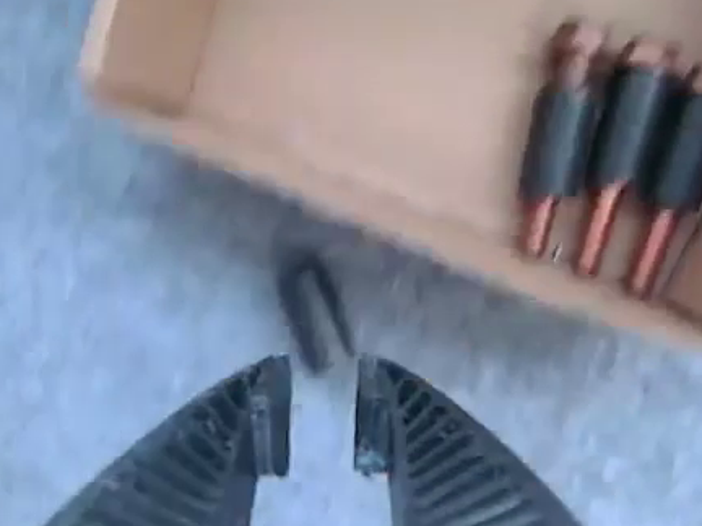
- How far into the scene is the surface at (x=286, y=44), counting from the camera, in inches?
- around 9.8 in
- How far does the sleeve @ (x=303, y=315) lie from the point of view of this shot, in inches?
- around 10.0 in
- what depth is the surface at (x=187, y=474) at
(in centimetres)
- around 9.8 cm
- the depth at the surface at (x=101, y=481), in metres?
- around 0.095 m
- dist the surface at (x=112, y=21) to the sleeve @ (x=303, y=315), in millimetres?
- around 114 mm
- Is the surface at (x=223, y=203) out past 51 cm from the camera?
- no
